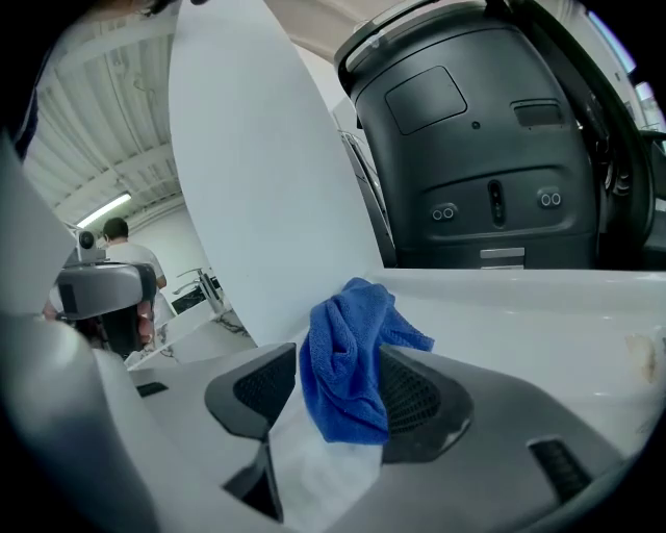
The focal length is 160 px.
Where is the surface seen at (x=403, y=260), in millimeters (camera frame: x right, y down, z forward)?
(203, -32, 439)

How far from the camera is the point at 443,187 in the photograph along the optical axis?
27.3cm

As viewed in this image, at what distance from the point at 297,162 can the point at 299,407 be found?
26.4cm

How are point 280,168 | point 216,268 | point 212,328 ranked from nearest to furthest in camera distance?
point 216,268
point 280,168
point 212,328

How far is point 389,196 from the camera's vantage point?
1.278ft

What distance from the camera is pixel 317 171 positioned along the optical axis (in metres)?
0.195

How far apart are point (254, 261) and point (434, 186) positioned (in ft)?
1.227

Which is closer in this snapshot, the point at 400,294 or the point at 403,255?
the point at 400,294

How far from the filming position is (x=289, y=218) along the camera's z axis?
0.579 feet

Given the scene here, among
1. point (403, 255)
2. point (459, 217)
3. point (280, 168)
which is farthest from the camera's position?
point (403, 255)

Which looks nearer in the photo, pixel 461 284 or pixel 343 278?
pixel 461 284

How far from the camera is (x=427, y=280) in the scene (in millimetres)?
178

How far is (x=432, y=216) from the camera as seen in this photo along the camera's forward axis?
1.048 ft

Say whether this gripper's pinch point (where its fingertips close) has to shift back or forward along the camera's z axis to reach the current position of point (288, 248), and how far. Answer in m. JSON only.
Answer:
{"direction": "forward", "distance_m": 0.071}

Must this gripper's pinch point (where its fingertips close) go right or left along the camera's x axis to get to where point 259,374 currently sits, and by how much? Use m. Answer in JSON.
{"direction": "left", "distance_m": 0.027}

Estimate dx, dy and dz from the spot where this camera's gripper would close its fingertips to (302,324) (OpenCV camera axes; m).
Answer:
(-0.033, 0.013, 0.084)

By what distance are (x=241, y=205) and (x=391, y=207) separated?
0.375m

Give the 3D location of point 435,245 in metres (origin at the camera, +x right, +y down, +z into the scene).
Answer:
(0.247, -0.065, 0.342)

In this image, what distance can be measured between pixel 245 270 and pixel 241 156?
12.7cm

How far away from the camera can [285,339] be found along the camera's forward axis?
0.179 m

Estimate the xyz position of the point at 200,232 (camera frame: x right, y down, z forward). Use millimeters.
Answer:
(-129, -38, 123)

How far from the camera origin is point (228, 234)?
0.138 m

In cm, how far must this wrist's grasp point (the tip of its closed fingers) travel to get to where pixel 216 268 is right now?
12.5

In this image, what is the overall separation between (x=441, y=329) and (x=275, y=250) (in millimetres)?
186

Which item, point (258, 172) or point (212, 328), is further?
point (212, 328)

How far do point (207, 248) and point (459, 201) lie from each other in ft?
1.397

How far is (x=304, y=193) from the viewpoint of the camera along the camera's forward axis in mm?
186
